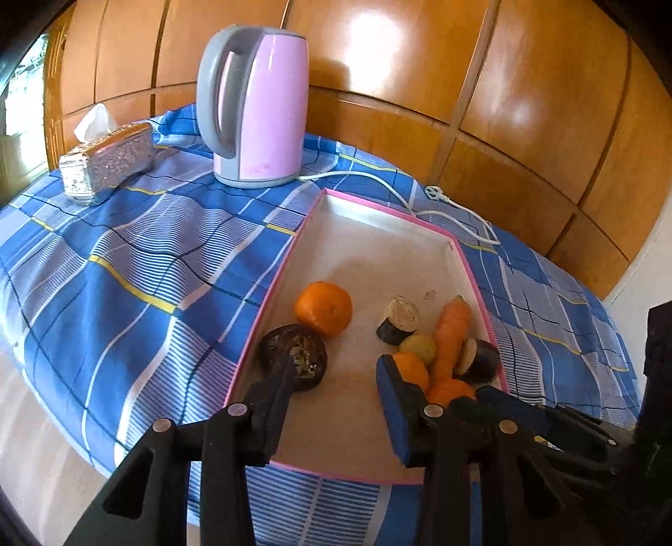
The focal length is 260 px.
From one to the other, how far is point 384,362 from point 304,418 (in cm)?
6.8

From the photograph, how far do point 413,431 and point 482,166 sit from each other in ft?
1.839

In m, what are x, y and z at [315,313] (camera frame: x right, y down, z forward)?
(-0.012, 0.014, 0.167)

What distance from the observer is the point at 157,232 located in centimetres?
23.4

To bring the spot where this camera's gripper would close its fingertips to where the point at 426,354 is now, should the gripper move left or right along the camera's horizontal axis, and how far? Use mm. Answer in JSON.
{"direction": "right", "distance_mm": 69}

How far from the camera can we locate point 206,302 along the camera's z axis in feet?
0.611

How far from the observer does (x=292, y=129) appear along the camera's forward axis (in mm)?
311

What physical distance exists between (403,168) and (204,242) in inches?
16.97

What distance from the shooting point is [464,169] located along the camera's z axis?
0.451 m

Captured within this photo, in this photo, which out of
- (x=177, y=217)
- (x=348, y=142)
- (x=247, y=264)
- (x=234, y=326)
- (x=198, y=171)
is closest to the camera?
(x=234, y=326)

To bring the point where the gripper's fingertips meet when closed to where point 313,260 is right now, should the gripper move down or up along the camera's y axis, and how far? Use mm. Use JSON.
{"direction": "up", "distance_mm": 66}

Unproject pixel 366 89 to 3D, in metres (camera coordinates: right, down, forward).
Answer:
(0.064, -0.400, 0.387)

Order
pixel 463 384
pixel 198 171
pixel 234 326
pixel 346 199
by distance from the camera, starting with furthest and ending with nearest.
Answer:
pixel 198 171
pixel 346 199
pixel 234 326
pixel 463 384

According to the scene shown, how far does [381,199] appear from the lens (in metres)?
0.377

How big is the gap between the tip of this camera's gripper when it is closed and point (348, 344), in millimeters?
61

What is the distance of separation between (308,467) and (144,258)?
0.768 ft

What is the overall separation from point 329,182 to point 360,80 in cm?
24.0

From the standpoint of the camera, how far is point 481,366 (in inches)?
6.70

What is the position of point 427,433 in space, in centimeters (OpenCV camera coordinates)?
(3.0, 4.5, 6.9)

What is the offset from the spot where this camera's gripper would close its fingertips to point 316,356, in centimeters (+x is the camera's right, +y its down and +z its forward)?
(-1.0, 0.4, 2.2)

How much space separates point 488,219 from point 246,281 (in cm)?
54.7

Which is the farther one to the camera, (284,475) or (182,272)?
(182,272)

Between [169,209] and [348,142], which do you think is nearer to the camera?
[169,209]

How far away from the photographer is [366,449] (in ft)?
0.449

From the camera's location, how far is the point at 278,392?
9.0cm

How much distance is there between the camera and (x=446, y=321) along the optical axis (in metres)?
0.204

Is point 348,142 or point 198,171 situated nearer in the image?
point 198,171
